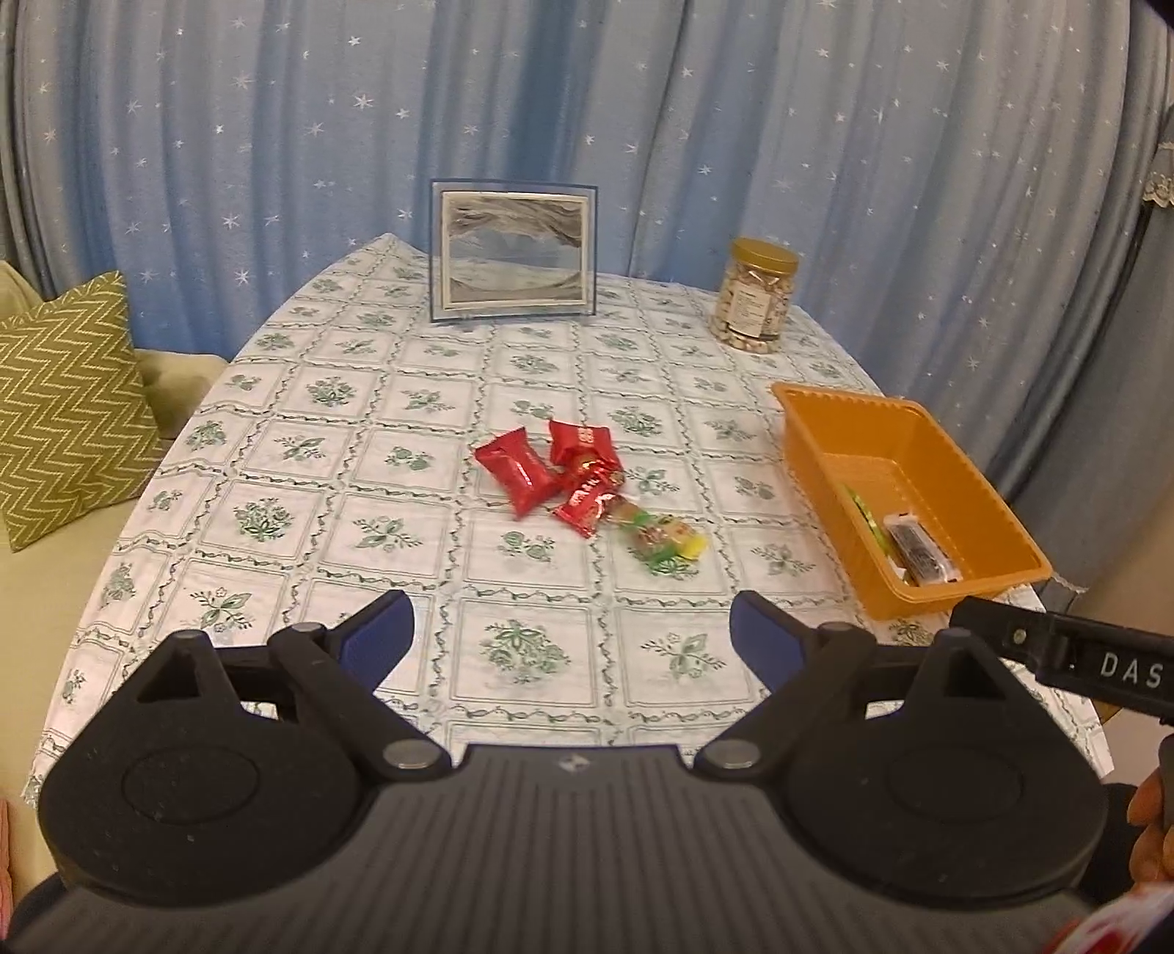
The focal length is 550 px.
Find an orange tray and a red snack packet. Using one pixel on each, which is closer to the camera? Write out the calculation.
Orange tray: pixel (882, 448), depth ≈ 54.9 cm
Red snack packet: pixel (507, 455), depth ≈ 41.7 cm
Depths: 41.7 < 54.9
Answer: red snack packet
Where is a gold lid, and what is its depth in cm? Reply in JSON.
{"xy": [756, 253], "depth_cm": 65.6}
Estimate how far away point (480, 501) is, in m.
0.421
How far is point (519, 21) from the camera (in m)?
0.650
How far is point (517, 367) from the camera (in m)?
0.583
